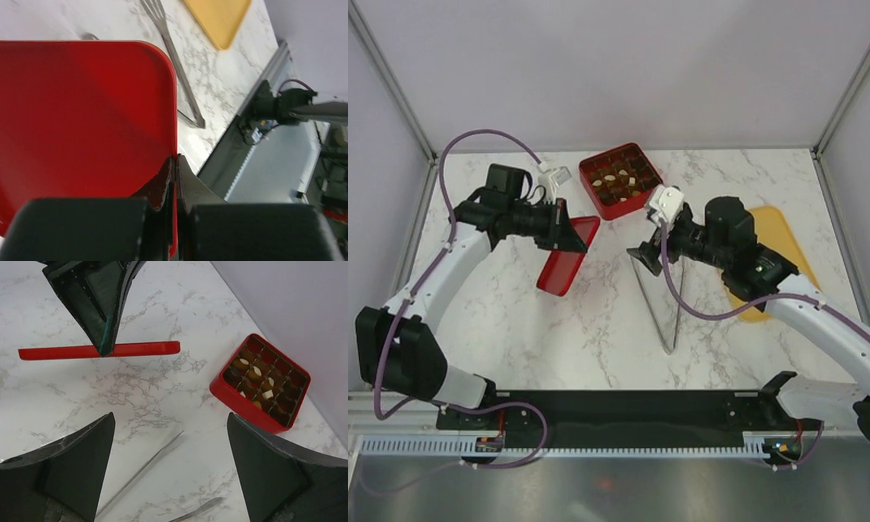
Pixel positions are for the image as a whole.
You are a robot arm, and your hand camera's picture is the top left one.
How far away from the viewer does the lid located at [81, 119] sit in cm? 14.8
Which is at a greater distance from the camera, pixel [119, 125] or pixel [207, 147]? pixel [207, 147]
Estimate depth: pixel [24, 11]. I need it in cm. 25.5
